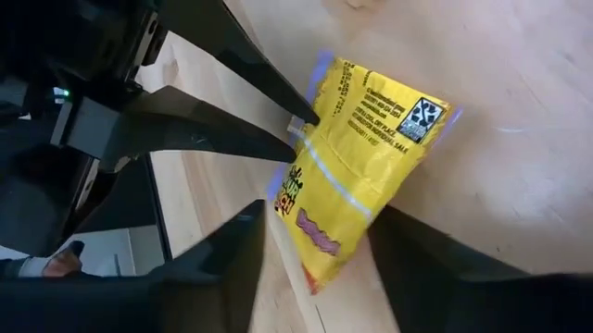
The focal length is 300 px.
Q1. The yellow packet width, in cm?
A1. 7.1 cm.

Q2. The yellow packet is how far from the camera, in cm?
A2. 10.4 cm.

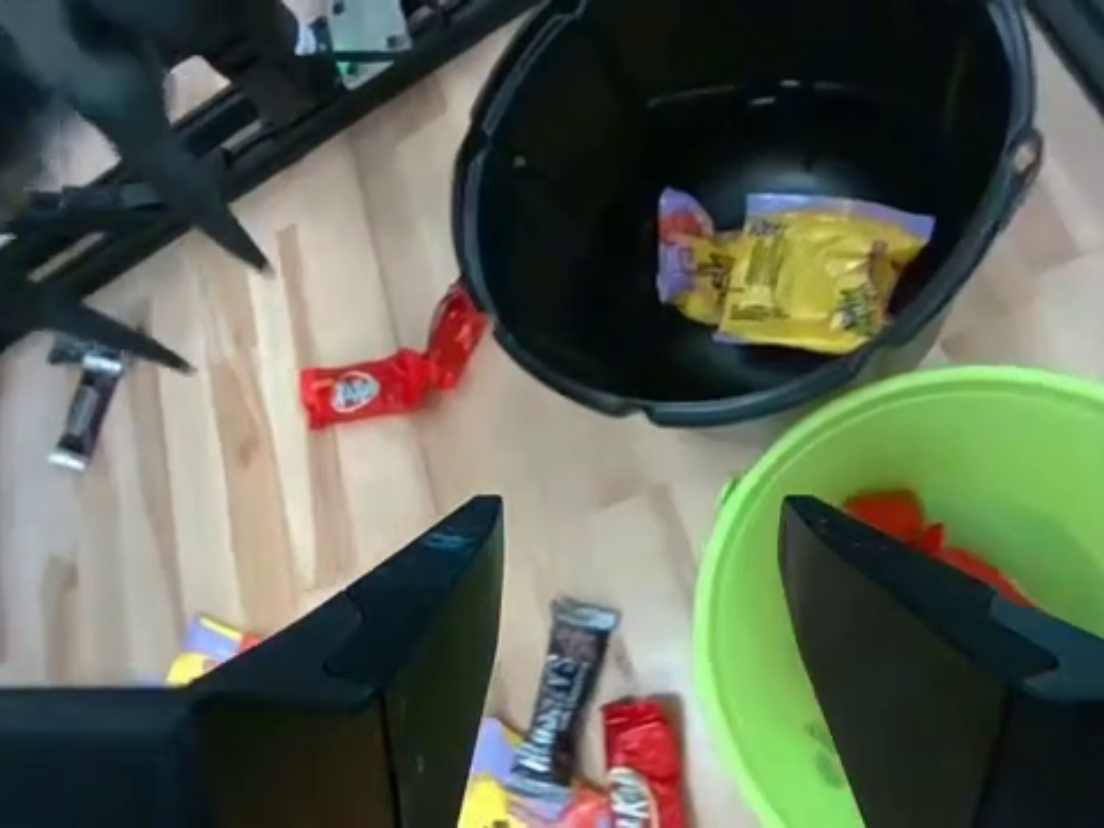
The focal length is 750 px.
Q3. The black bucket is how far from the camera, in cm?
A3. 32.2 cm.

